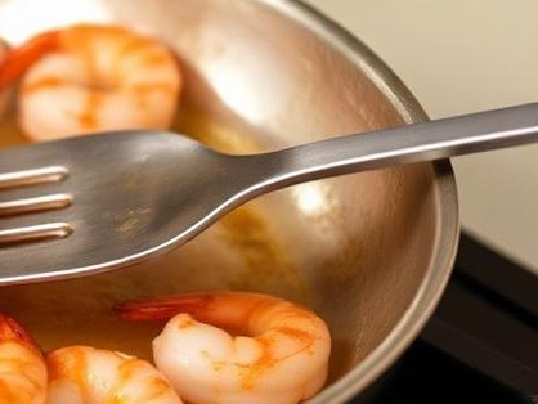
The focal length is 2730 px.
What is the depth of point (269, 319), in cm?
66.9
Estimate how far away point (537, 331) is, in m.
0.719
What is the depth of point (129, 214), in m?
0.695
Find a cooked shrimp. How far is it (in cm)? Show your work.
Pixel: (238, 359)
Endpoints: (117, 310), (327, 371)
Apparent size = sqrt((327 - 117)**2 + (371 - 310)**2) = 219 px
Physical size ~ 5.3 cm
Depth = focal length * physical size / apparent size = 2730 * 5.3 / 219 = 66.1 cm
